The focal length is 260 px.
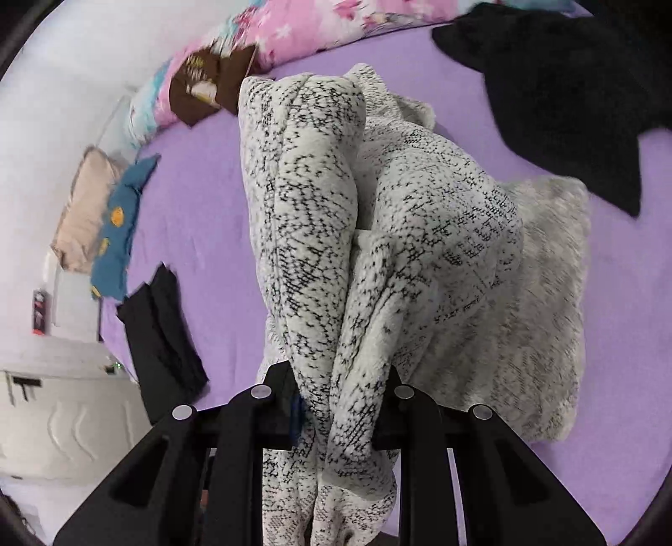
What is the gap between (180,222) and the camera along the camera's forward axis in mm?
642

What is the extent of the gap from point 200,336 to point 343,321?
21.66 inches

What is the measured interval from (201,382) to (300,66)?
82.2cm

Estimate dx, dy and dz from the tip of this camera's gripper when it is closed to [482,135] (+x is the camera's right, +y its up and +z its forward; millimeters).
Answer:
(233, 264, 180)

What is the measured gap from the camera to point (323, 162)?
7.2 cm

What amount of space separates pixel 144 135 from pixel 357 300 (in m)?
1.371

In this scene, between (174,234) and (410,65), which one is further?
(174,234)

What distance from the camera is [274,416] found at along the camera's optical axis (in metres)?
0.073

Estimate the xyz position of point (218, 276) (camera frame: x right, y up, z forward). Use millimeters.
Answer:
(-245, 9, 528)

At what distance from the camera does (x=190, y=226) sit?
0.613 metres

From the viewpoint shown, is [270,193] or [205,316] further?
[205,316]

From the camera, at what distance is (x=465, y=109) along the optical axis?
1.074 feet

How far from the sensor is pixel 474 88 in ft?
1.041

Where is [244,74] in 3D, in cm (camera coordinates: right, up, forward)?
(-24.3, 57.4, 52.5)

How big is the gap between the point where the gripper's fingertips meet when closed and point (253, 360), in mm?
370

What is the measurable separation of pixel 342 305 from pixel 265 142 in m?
0.059

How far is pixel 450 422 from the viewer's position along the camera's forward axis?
0.067 metres

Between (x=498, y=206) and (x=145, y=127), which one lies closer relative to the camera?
(x=498, y=206)

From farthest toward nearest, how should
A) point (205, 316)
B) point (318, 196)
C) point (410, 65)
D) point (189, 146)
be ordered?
1. point (189, 146)
2. point (205, 316)
3. point (410, 65)
4. point (318, 196)

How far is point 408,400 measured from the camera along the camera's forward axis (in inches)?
2.95

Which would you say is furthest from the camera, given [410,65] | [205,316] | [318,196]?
[205,316]

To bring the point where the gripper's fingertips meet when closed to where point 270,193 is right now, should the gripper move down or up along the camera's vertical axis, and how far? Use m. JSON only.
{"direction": "up", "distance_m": 0.064}

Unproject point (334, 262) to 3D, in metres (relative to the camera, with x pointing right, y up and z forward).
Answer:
(0.001, 0.006, 0.077)

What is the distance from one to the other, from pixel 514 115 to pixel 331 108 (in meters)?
0.378

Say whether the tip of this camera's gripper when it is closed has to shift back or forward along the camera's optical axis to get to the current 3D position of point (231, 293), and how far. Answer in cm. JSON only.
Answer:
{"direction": "forward", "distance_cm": 37.2}

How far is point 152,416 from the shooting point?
49.9 cm

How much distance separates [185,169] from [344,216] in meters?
0.844
